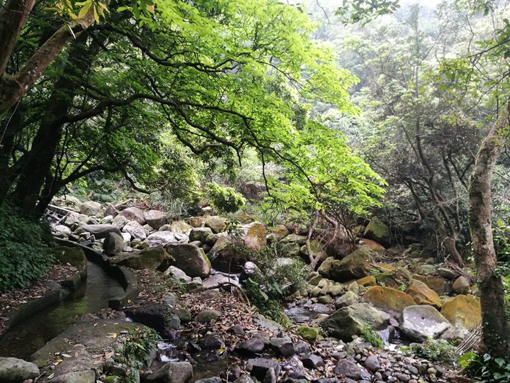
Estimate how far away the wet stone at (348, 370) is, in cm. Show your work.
Opposite edges: (335, 366), (362, 373)
True size ≈ 27.2 cm
Apparent size = √((362 − 335)² + (373 − 366)²) = 28 px
Focal length ≈ 400 px
Distance = focal length × true size ÷ apparent size = 400 × 27.2 ÷ 28 = 388.6 cm
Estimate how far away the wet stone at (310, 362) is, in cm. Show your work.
Opposite edges: (301, 361), (323, 361)
True size ≈ 22.1 cm
Apparent size = 323 − 301 = 22 px
Distance = focal length × true size ÷ apparent size = 400 × 22.1 ÷ 22 = 401.8 cm
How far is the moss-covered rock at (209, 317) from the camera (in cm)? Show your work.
Opposite edges: (196, 318), (221, 314)
True size ≈ 31.5 cm
Apparent size = √((221 − 196)² + (318 − 314)²) = 25 px
Distance = focal length × true size ÷ apparent size = 400 × 31.5 ÷ 25 = 504.0 cm
